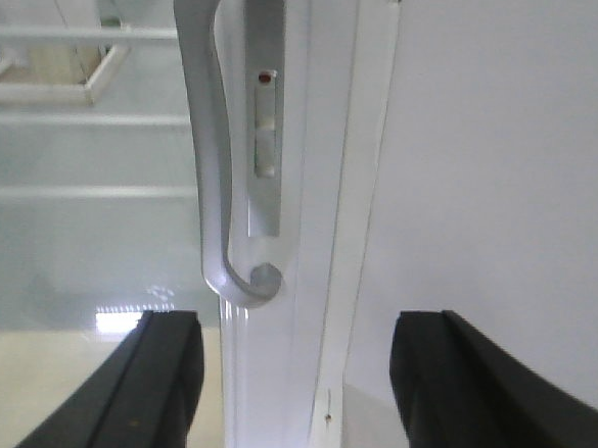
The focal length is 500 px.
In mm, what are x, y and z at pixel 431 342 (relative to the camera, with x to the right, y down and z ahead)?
(26, 23, 101)

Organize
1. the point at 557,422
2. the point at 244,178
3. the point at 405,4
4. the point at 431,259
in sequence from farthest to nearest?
1. the point at 431,259
2. the point at 244,178
3. the point at 405,4
4. the point at 557,422

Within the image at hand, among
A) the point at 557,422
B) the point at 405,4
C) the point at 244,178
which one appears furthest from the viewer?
the point at 244,178

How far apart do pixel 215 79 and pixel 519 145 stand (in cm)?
25.1

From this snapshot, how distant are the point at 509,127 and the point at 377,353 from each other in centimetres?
27.0

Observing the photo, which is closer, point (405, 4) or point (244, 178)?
point (405, 4)

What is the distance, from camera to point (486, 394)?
8.6 cm

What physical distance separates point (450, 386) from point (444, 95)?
327 mm

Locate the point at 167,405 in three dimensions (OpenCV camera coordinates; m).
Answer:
(-0.022, 0.030, 0.084)

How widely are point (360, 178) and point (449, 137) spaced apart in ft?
0.25

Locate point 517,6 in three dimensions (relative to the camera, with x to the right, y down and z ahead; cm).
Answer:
(15.0, -15.0, 34.5)

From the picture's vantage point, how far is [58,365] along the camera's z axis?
123.5 centimetres

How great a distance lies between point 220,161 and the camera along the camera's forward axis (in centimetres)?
34.5

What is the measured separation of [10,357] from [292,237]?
1.13 metres

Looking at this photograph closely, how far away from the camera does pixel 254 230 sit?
42.2 cm

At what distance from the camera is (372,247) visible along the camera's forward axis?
0.46 m

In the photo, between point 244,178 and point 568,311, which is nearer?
point 244,178

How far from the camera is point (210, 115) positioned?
326 millimetres

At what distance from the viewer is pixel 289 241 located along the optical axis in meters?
0.44

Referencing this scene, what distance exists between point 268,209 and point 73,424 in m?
0.34

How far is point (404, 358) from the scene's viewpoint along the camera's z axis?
104 mm

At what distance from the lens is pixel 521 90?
382 mm

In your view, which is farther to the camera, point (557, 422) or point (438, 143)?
point (438, 143)
